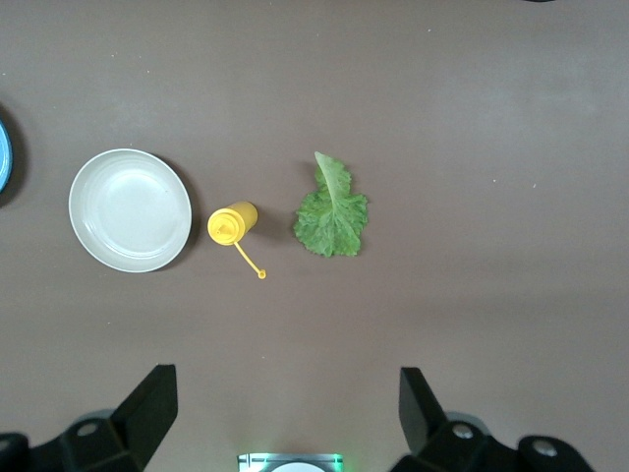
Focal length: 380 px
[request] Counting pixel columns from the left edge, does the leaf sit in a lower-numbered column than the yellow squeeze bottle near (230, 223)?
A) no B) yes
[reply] A) no
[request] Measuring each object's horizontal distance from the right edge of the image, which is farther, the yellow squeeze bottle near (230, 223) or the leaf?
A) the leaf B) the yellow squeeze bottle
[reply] B) the yellow squeeze bottle
